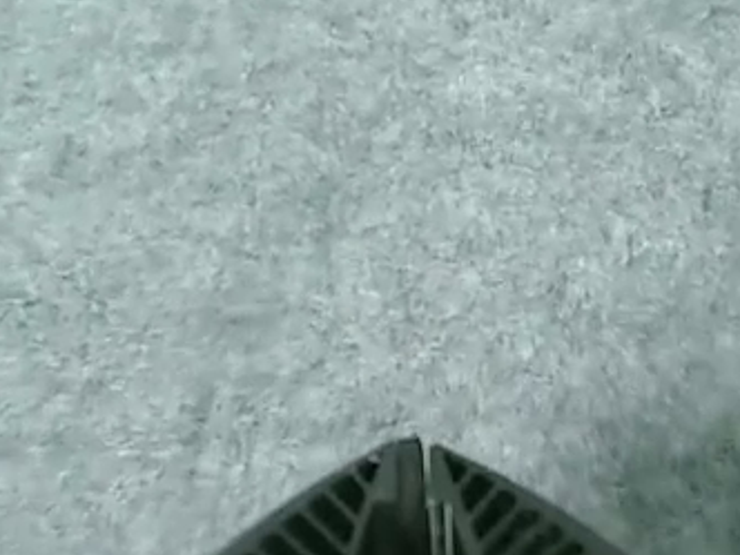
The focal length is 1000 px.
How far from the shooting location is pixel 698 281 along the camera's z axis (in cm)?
24.1

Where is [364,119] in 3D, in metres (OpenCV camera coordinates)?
(-0.001, -0.043, 0.275)

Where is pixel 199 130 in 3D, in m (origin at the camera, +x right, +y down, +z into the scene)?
(-0.046, -0.040, 0.280)

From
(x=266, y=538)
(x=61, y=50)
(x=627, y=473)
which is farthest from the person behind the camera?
(x=61, y=50)

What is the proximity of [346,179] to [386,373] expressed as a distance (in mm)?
56

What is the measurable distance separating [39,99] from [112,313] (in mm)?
72

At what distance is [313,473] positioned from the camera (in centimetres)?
23.3

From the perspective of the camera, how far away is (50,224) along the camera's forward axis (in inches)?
10.73

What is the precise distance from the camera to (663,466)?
22.3cm

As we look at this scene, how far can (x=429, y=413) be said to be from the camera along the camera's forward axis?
0.773 ft

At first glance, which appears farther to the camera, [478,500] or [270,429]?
[270,429]

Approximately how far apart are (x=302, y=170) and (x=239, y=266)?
3.1 centimetres

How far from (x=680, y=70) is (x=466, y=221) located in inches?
2.95

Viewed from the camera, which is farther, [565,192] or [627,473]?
[565,192]

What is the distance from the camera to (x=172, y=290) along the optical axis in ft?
0.852

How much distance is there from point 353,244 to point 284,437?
52mm

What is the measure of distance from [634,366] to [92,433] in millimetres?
129

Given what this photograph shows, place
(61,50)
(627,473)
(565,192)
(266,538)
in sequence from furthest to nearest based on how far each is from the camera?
1. (61,50)
2. (565,192)
3. (627,473)
4. (266,538)

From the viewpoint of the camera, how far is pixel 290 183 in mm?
268

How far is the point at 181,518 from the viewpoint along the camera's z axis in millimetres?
233

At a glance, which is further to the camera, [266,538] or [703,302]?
[703,302]

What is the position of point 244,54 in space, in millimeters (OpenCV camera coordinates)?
(-35, -62, 290)

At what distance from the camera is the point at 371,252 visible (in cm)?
25.6
